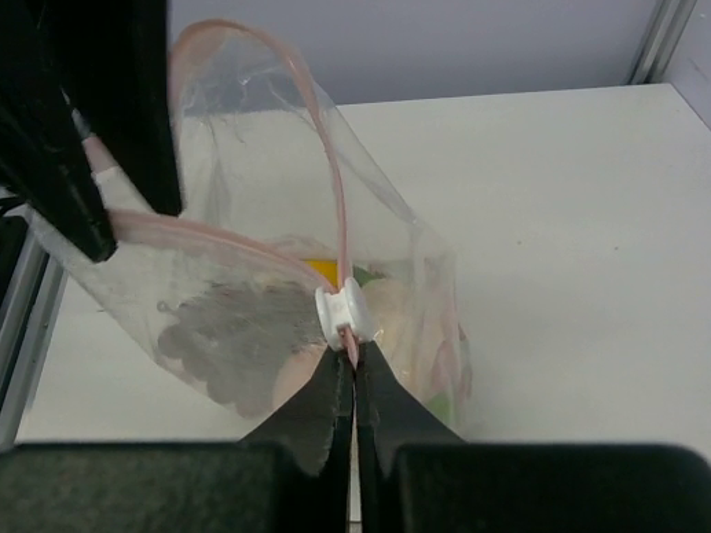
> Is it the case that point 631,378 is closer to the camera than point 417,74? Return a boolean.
true
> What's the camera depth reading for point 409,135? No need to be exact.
Approximately 624 millimeters.
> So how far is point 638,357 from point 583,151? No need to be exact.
265 millimeters or so.
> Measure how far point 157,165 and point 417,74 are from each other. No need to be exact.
Approximately 594 millimeters.
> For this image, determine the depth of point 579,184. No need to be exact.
It's about 566 millimeters away.
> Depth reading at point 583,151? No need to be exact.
I'd estimate 602 millimeters.
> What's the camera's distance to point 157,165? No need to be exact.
Depth: 170 millimeters.
